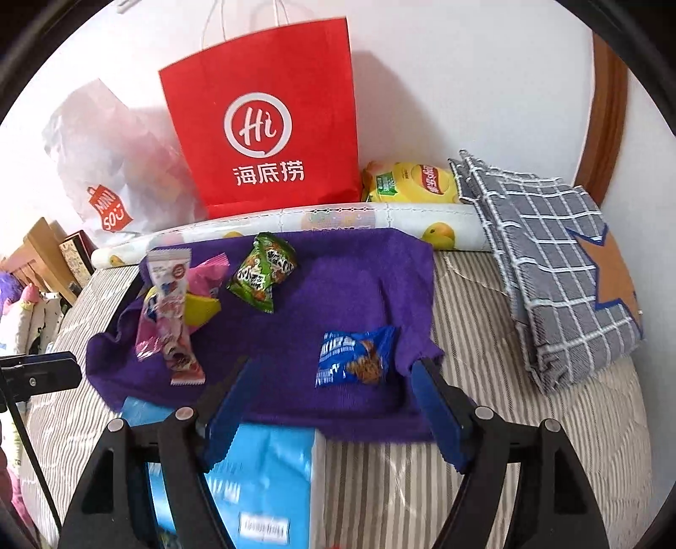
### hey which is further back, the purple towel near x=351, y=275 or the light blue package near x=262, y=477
the purple towel

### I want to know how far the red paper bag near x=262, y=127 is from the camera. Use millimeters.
about 241 mm

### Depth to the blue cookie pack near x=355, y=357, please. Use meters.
about 0.195 m

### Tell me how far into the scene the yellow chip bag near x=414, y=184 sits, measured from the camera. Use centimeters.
about 33.1 cm

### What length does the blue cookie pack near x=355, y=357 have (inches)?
about 2.3 in

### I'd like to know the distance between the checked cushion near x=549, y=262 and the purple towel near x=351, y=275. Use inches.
about 9.2 in

